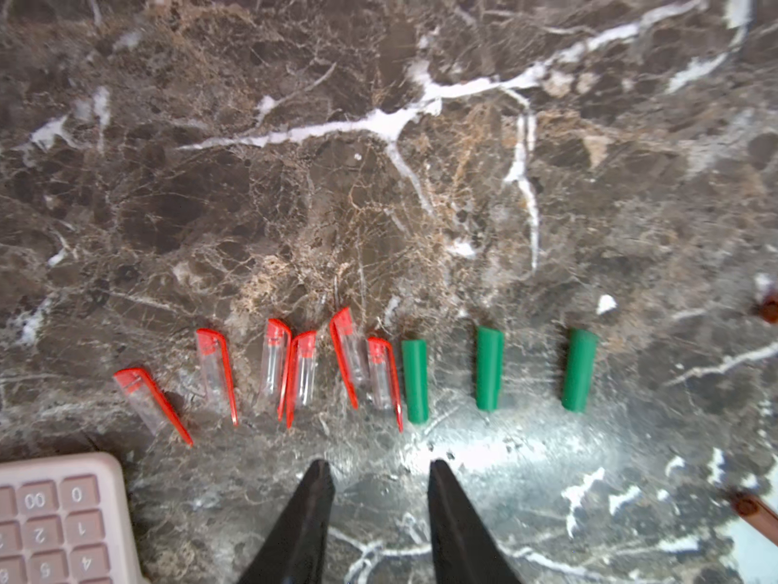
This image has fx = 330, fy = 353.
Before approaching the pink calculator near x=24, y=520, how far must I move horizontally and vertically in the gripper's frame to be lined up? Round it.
7 inches left; 3 inches down
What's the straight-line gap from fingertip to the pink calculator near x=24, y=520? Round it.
~8 inches
